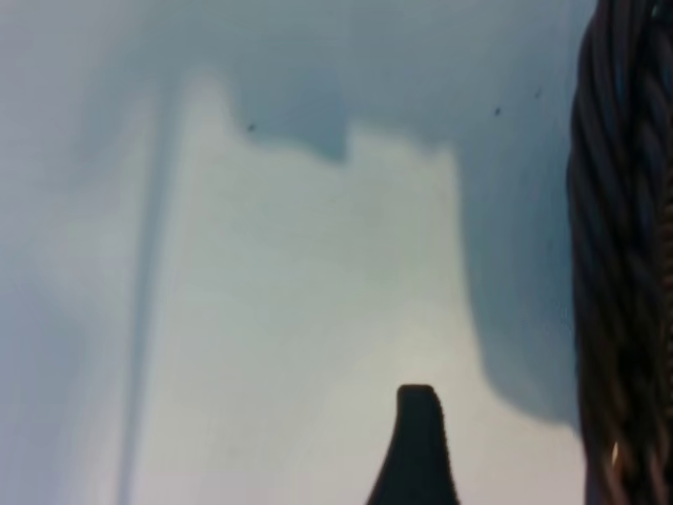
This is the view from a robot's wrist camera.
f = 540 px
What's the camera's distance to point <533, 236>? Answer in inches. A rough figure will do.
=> about 9 in
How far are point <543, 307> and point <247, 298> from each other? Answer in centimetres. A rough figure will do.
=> about 13 cm
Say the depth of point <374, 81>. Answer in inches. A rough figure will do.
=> about 8 in
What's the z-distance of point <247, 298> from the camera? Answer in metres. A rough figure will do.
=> about 0.23 m
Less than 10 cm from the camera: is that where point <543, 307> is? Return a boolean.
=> false
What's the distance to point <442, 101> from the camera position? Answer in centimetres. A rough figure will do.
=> about 22 cm
